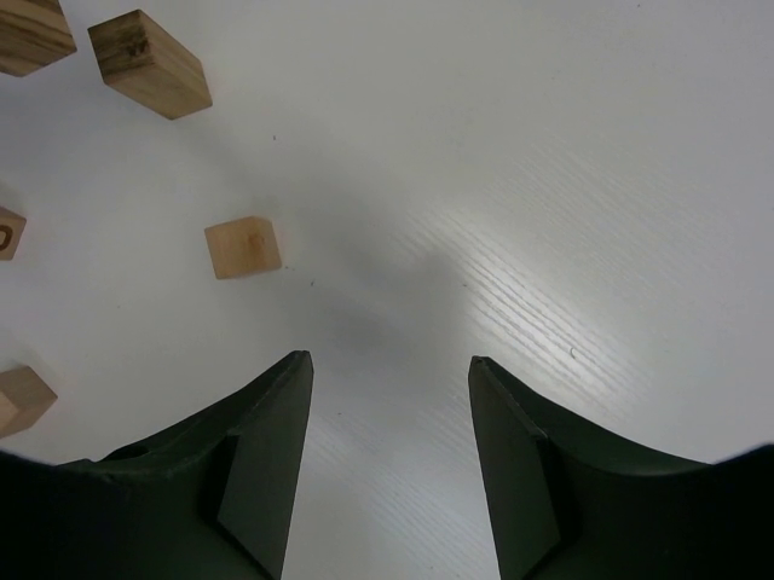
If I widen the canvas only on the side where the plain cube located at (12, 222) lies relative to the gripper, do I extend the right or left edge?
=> left
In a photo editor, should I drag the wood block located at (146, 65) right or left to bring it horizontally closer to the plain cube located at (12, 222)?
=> left
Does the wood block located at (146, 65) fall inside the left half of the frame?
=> yes
